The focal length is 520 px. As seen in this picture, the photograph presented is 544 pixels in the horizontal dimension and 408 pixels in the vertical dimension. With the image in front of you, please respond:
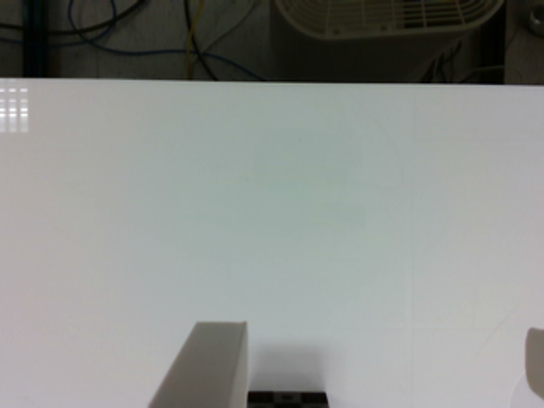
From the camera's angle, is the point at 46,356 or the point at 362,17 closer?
the point at 46,356

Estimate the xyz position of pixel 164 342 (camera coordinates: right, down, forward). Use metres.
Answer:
(-0.080, 0.103, 0.385)

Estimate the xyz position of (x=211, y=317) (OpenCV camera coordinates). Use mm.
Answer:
(-46, 84, 384)

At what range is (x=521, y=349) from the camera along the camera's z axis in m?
0.386

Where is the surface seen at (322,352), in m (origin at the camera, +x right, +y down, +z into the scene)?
(0.036, 0.111, 0.386)

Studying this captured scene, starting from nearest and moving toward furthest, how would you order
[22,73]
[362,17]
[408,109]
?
[408,109], [362,17], [22,73]

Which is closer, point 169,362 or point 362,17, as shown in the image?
point 169,362

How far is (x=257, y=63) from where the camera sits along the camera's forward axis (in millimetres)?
1296

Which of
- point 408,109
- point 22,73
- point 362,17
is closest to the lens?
point 408,109

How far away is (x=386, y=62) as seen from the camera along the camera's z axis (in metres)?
1.040

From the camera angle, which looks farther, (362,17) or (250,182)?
(362,17)

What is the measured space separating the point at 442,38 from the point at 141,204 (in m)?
0.725

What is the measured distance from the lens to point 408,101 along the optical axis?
37.7 cm

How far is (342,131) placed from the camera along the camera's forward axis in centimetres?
37.8

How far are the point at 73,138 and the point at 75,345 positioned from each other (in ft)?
0.496

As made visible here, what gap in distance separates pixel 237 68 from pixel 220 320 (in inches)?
39.61

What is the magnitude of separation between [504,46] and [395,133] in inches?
42.12

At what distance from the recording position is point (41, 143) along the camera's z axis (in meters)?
0.378

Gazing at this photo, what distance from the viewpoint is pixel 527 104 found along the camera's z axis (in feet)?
1.239

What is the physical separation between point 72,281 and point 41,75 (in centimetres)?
104.9

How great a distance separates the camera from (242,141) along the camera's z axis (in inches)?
14.89

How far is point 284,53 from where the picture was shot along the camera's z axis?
105.2 cm

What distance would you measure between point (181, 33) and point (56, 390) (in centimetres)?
107.0
